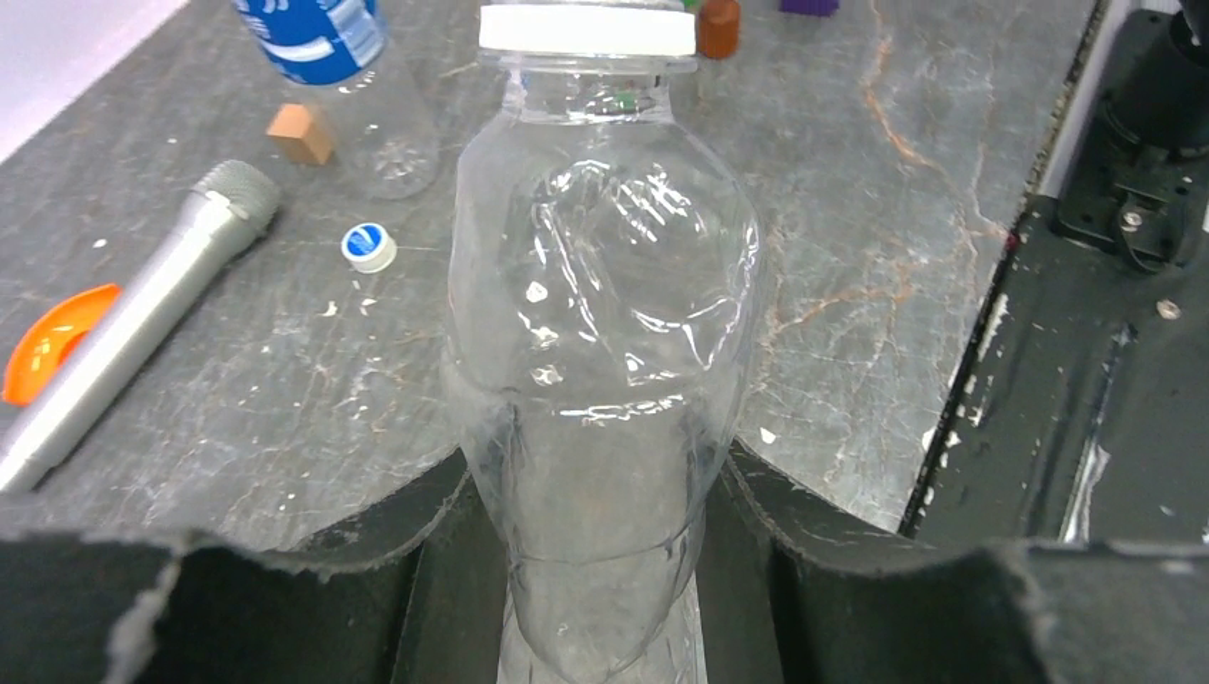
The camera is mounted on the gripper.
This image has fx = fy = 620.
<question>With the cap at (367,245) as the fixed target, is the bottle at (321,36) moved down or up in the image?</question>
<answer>Down</answer>
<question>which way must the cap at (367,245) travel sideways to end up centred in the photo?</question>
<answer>Right</answer>
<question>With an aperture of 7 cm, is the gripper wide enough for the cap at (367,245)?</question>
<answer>Yes</answer>
